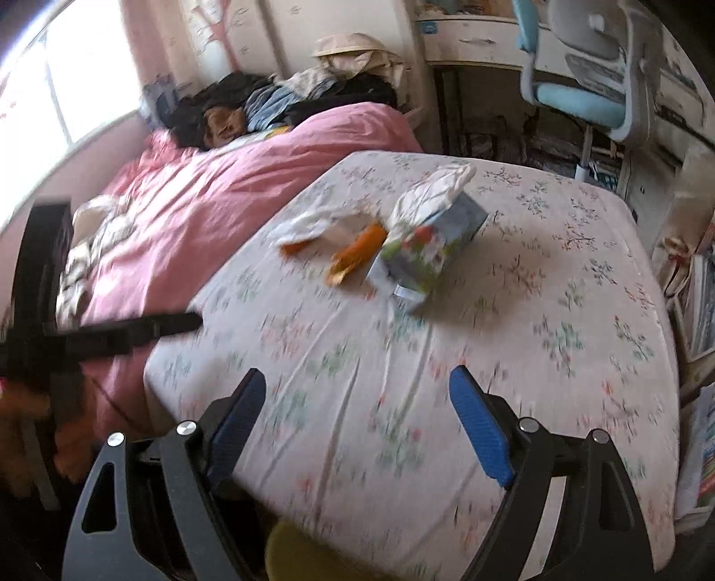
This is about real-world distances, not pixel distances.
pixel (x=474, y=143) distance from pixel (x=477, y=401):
52.8 inches
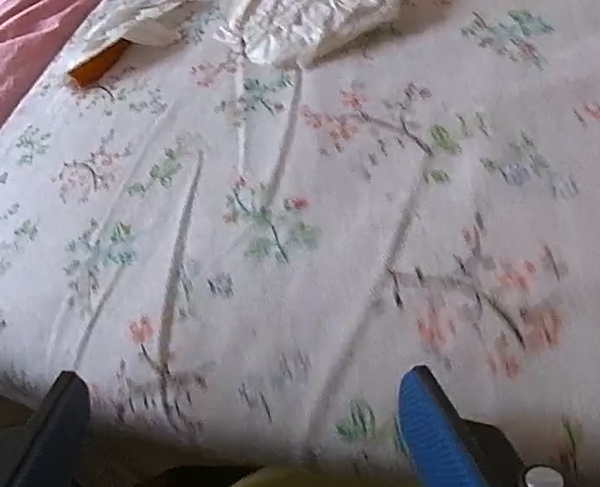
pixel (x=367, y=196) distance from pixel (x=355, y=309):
1.8 inches
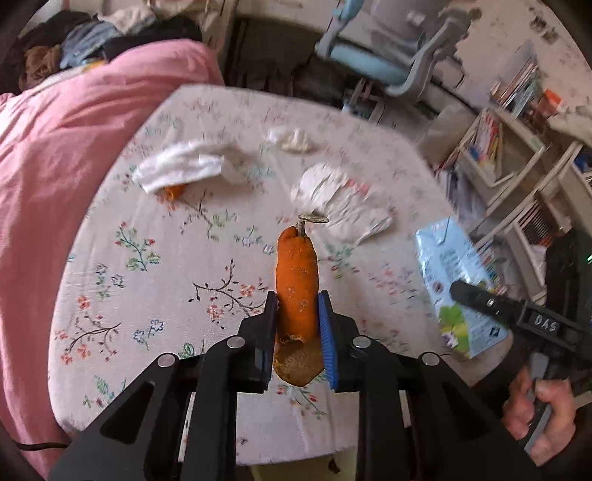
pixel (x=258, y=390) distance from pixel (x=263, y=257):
4.7 inches
